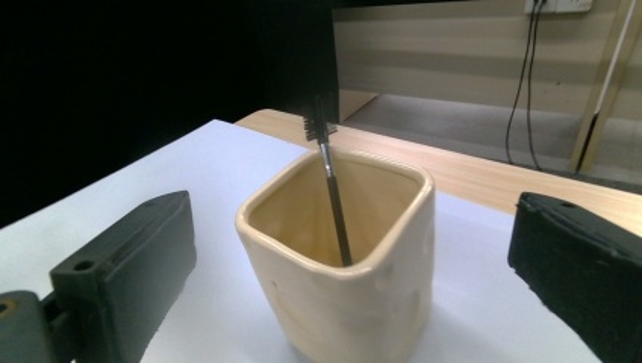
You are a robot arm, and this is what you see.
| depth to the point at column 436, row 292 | 0.229 m |
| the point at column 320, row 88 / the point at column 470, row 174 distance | 0.974 m |
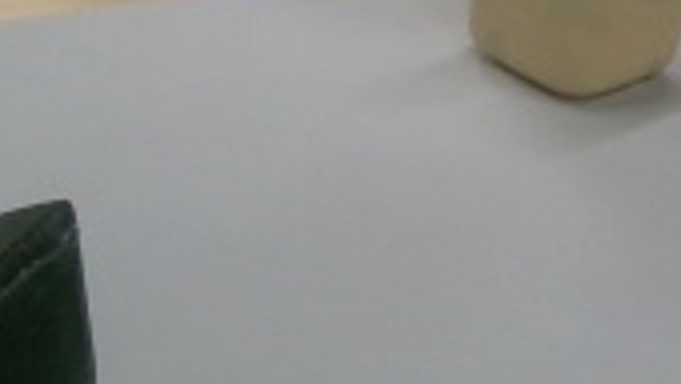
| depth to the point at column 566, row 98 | 0.384 m |
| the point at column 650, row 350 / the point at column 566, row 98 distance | 0.161 m |
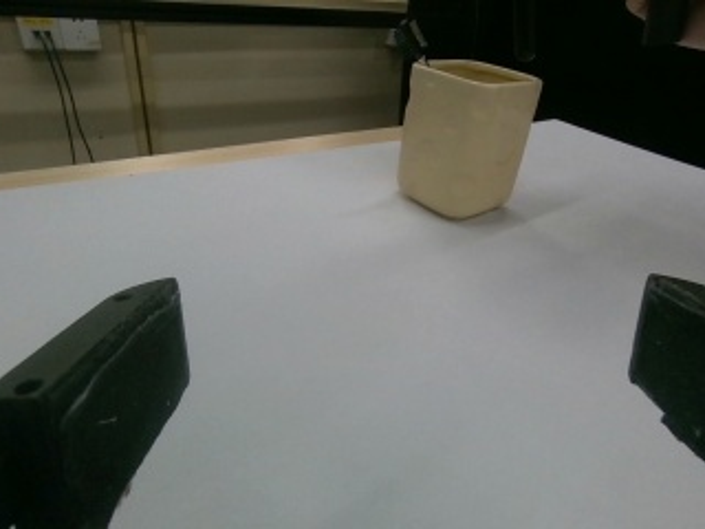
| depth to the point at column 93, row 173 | 0.450 m |
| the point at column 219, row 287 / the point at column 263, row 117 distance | 1.464 m |
